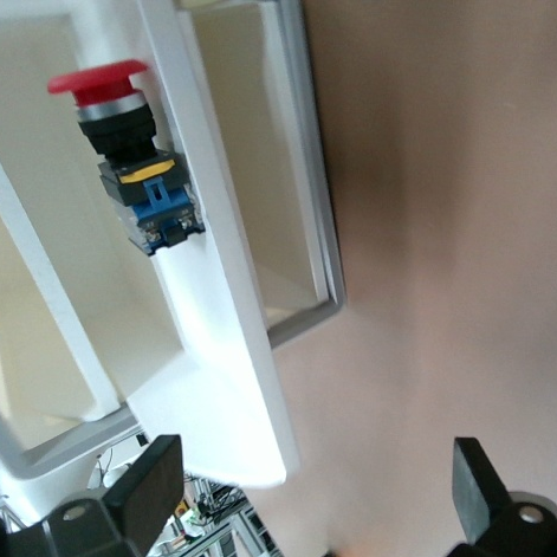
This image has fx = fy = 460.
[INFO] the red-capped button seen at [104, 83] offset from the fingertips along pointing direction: 3.5 cm
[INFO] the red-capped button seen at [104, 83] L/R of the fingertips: Left
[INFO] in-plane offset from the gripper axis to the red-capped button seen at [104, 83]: Left 8.9 cm / up 14.4 cm
